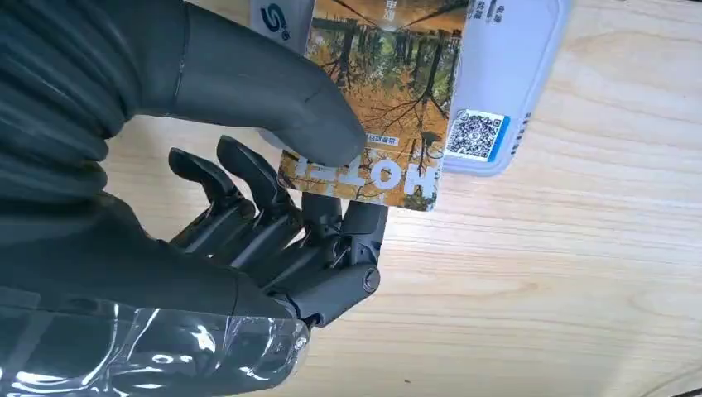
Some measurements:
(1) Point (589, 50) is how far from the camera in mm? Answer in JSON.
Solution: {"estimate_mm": 165}
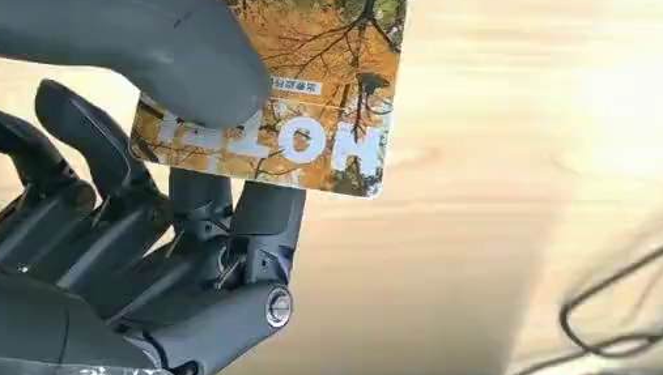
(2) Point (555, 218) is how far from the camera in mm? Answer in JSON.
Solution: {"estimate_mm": 378}
